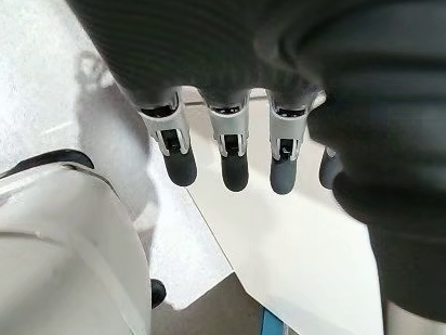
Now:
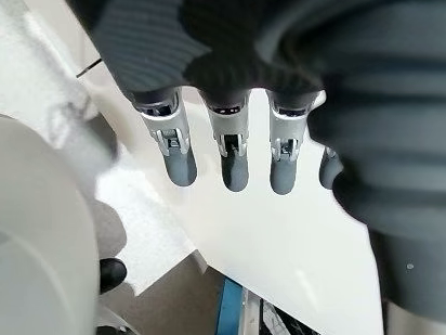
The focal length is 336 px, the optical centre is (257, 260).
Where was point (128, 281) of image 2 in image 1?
[167, 301]
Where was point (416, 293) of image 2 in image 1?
on the gripper
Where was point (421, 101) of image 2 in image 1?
on the gripper
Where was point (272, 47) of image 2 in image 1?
on the gripper
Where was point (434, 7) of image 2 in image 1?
on the gripper
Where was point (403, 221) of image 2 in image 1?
on the gripper
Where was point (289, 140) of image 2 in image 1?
on the gripper
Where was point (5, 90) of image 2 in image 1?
[65, 113]
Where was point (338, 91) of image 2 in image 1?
on the gripper
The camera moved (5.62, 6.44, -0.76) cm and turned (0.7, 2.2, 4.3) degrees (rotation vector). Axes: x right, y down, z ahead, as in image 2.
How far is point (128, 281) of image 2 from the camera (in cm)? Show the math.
Match in image 1: (167, 301)
Lens distortion: small
With the camera's turn undone = (167, 301) rotated by (-0.7, -2.2, -4.3) degrees = (156, 313)
Disparity in y = 313 − 281 = 32 px
Pixels from centre = 313 − 260 = 53 px
Depth = (focal length × move down − pixels from centre × move ahead) / disparity = (336 × 6.44 − 53 × (-0.76)) / 32 = (2163.84 − (-40.28)) / 32 = 2204.12 / 32 = 68.9 cm
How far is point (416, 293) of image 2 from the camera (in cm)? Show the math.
Match in image 1: it moves with the camera, so can't triangulate
Depth ≈ 6.5 cm
